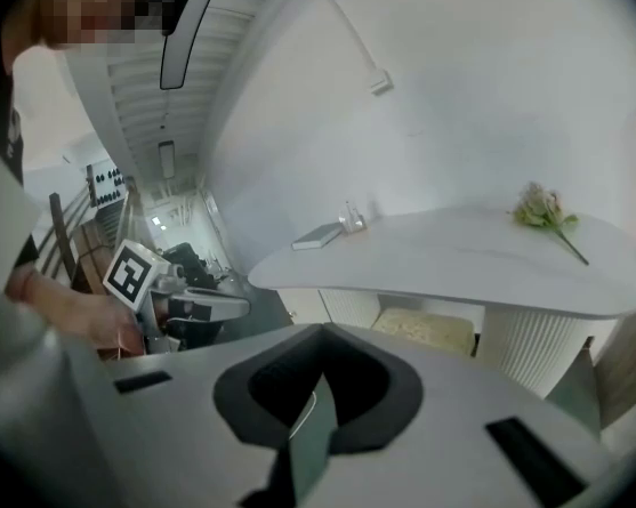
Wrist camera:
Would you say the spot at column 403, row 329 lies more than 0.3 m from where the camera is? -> Yes.
